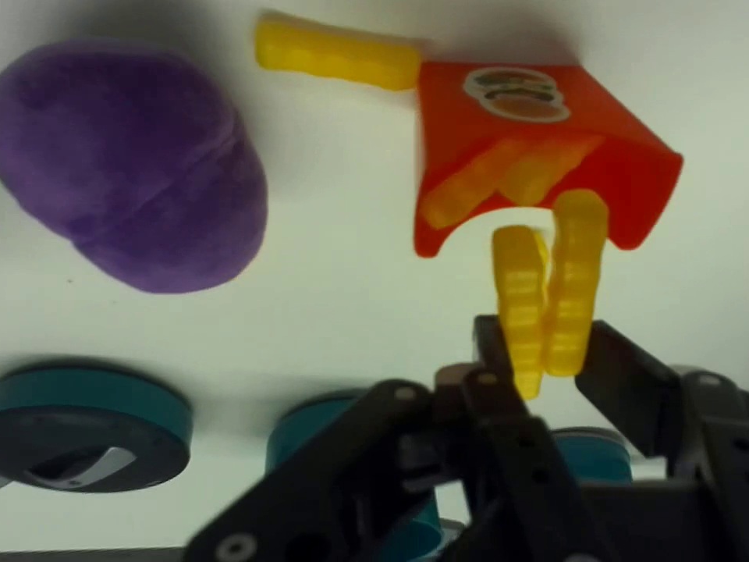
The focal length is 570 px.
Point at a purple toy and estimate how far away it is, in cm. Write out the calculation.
Position in the image: (121, 154)
Opposite edges: (69, 239), (198, 71)
Size in pixels = √((198 − 69)² + (239 − 71)²) = 212 px
True size ≈ 6.0 cm
Distance = focal length × true size / size in pixels = 570 × 6.0 / 212 = 16.1 cm
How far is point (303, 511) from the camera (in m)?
0.088
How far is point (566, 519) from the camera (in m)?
0.078
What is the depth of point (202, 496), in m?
0.473
